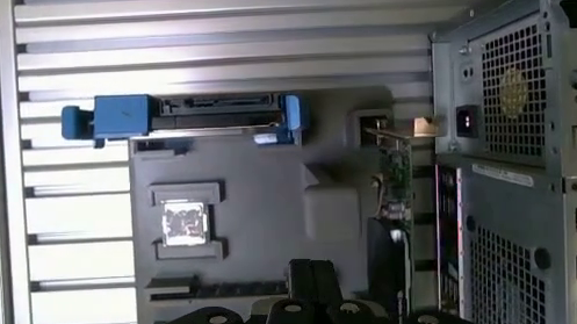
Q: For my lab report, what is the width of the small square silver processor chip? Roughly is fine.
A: The small square silver processor chip: about 4 cm.
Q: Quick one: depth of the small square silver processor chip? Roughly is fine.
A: It's about 36 cm away.
